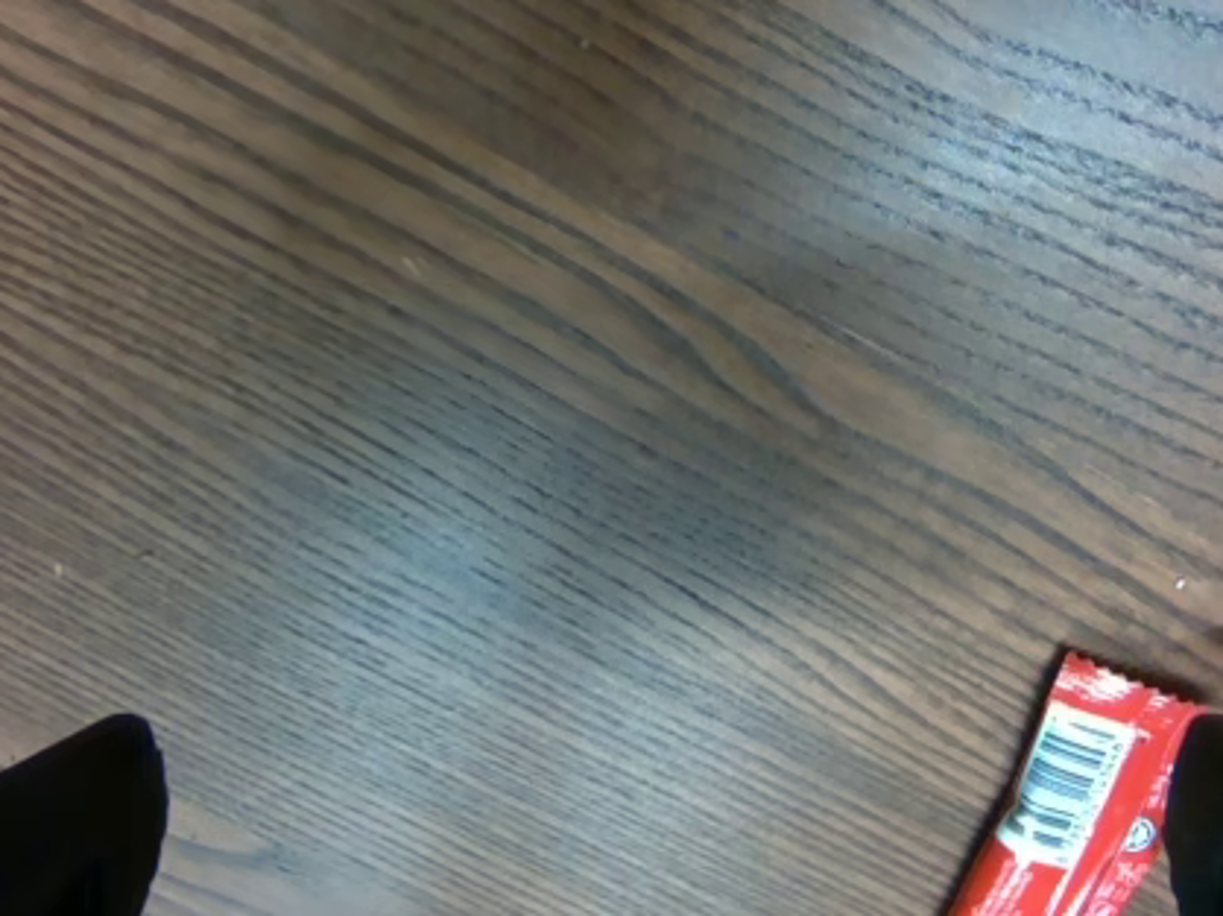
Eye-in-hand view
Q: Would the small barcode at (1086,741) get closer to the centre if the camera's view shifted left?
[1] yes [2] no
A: [2] no
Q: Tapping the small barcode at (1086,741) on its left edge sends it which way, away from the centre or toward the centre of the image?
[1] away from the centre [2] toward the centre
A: [1] away from the centre
